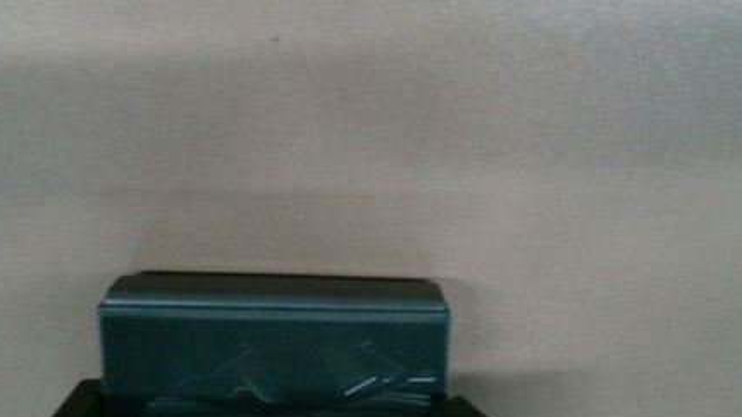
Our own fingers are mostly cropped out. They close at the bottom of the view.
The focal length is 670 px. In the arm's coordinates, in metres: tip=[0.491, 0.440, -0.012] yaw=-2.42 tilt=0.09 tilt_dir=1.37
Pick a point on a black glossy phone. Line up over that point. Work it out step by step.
Black glossy phone: at (269, 410)
Spot straight below the gripper: (280, 397)
Gap right in the image ≈ 0.002 m
Gap up in the image ≈ 0.013 m
Image right, in the arm's axes = (cos(yaw), sin(yaw)) = (cos(-2.42), sin(-2.42)) = (-0.751, -0.661)
Image up, in the arm's axes = (-sin(yaw), cos(yaw)) = (0.661, -0.751)
Move = gap right × image right + gap up × image up = 0.002 × (-0.751, -0.661) + 0.013 × (0.661, -0.751) = (0.007, -0.011) m
New position = tip + move = (0.491, 0.440) + (0.007, -0.011) = (0.498, 0.429) m
Length of the move = √(0.007² + (-0.011)²) = 0.013 m
Lined up to begin with (within 0.02 m)? 0.013 < 0.02, so yes
